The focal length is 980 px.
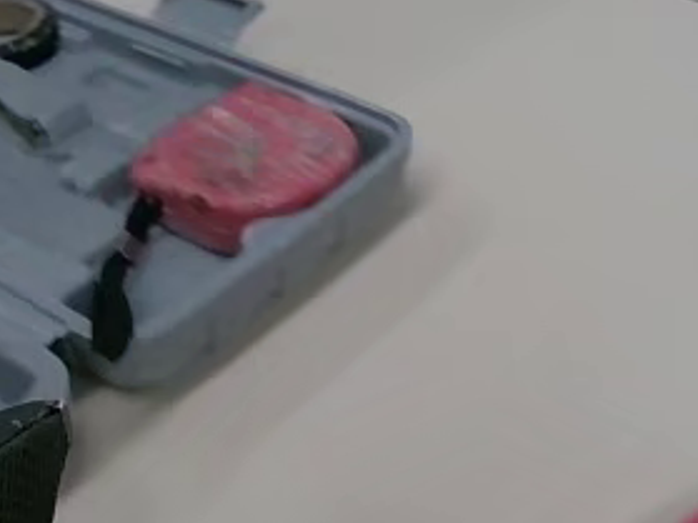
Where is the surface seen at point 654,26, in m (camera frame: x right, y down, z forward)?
(0.111, -0.085, 0.364)

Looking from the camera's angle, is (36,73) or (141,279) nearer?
(141,279)

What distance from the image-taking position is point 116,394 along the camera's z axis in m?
0.230

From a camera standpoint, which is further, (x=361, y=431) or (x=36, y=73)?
(x=36, y=73)

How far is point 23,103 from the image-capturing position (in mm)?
312

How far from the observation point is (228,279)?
0.230 metres

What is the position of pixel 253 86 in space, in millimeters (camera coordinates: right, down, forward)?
(-29, -53, 305)

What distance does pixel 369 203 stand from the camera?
0.882 ft

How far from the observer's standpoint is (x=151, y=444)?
0.218m

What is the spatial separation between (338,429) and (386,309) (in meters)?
0.042

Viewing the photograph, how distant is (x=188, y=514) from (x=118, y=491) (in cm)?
1.7

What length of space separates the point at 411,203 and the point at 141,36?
0.120 metres

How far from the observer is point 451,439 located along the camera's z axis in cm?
21.5

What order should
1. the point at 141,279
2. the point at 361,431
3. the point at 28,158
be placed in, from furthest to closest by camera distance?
the point at 28,158 > the point at 141,279 > the point at 361,431

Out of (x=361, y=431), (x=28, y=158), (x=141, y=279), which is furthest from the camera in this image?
(x=28, y=158)

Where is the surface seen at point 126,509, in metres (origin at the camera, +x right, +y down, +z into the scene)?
(-0.047, 0.053, 0.204)

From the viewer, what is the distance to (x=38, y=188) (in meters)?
0.290

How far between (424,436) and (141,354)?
0.065 m

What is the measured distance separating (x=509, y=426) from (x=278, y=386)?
0.177 ft

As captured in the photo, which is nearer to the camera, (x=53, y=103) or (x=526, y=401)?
(x=526, y=401)

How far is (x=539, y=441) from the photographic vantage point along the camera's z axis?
21.5 cm

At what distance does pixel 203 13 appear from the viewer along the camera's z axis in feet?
1.108

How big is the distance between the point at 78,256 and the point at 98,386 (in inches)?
1.79
